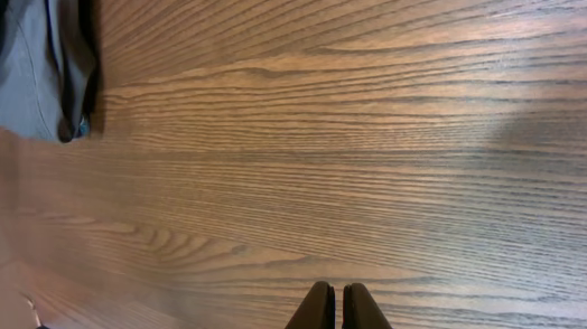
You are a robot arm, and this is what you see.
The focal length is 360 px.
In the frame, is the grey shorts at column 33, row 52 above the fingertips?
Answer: yes
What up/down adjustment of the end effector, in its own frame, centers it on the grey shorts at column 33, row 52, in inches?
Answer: 1.3 inches up
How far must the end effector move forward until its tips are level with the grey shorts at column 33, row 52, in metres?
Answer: 0.266 metres
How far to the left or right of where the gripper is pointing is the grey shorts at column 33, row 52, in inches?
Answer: 10.9 inches to the left
